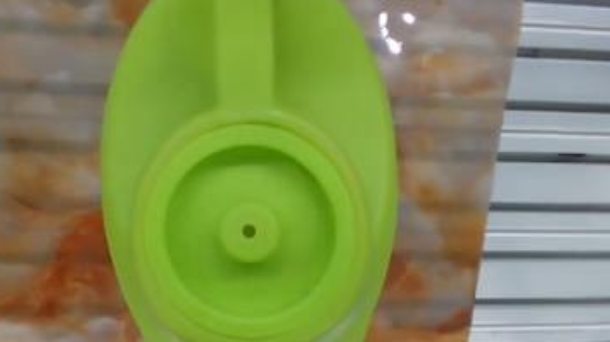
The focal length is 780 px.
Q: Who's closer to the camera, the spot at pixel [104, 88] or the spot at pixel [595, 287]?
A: The spot at pixel [104, 88]
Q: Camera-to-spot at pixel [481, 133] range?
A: 60.7 centimetres
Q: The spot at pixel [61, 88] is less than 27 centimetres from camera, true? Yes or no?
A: No
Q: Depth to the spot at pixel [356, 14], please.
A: 56.5 centimetres
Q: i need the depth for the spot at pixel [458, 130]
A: 60.2 centimetres
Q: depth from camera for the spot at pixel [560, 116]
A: 62.0 centimetres
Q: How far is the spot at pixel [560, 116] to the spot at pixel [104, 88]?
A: 34.7 centimetres
